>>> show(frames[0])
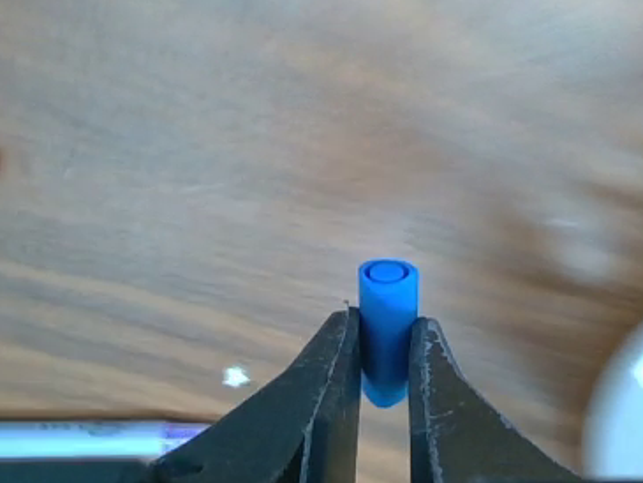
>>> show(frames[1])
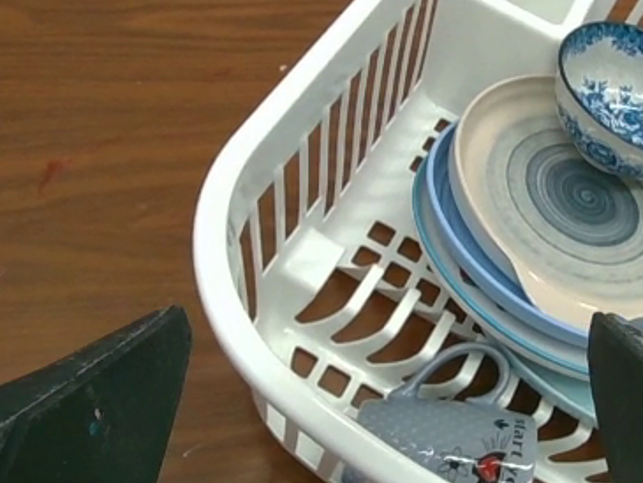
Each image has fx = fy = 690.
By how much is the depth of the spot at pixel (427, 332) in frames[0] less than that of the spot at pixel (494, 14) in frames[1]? 30.8 cm
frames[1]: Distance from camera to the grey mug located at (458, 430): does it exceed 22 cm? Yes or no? Yes
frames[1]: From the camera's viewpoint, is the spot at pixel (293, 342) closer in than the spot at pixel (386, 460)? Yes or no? No
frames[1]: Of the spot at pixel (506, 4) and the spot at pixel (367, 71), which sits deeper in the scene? The spot at pixel (506, 4)
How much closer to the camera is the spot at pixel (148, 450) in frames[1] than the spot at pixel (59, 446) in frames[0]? 11.1 cm
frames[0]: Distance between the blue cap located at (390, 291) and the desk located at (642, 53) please About 13.6 cm
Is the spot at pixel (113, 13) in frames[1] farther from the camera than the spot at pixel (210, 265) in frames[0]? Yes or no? Yes
